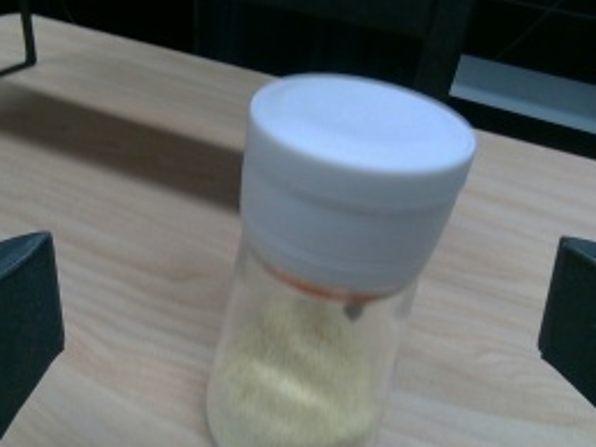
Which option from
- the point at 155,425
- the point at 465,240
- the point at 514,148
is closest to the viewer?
the point at 155,425

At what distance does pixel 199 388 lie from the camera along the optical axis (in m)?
0.134

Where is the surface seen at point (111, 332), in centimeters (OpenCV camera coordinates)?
(-5.5, 3.2, 14.3)

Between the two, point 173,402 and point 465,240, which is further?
point 465,240

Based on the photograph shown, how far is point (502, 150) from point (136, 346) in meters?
0.234

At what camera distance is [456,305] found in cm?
17.5

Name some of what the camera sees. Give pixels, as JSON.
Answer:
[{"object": "jar", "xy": [337, 293]}]

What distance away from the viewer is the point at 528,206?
0.242 meters

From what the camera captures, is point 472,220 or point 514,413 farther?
point 472,220

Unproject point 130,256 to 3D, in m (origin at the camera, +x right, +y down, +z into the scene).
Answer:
(-0.059, 0.012, 0.171)

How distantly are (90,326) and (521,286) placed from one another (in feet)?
0.491

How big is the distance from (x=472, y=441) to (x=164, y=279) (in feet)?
0.334

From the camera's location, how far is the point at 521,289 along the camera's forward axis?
18.9cm

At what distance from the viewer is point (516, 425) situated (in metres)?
0.139

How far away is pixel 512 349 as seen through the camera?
0.535ft

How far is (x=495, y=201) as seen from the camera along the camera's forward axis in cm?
24.1

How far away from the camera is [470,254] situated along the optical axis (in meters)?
0.201

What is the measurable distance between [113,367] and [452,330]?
0.104 meters
